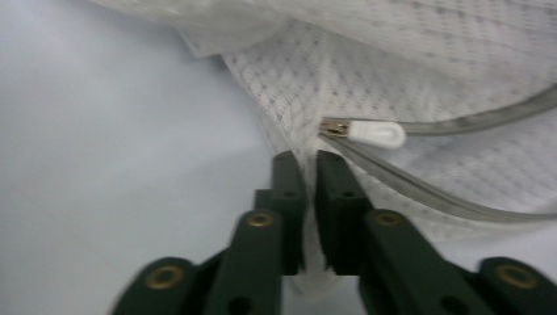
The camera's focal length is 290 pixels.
From the look of it, the surface at column 522, row 255 is 11.5 cm from the camera.
The depth of the surface at column 135, row 196 is 11.1 cm.
Straight-line distance, the surface at column 30, row 257 to the surface at column 522, row 255: 19.0 cm.
The surface at column 310, row 141 appears at a camera distance of 10.4 cm.
The distance from the camera to the surface at column 327, row 42 is 11.9 cm.
In this image, the depth of the surface at column 501, row 122 is roughly 12.7 cm.
From the viewpoint, the surface at column 448, row 16 is farther than the surface at column 30, row 257 by approximately 2.8 cm.
